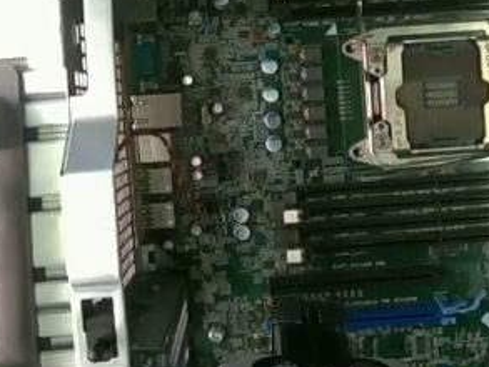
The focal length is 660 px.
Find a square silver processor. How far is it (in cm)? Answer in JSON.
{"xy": [439, 80], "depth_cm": 35.6}
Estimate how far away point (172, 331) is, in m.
0.288
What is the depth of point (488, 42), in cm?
35.5
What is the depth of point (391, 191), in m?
0.357
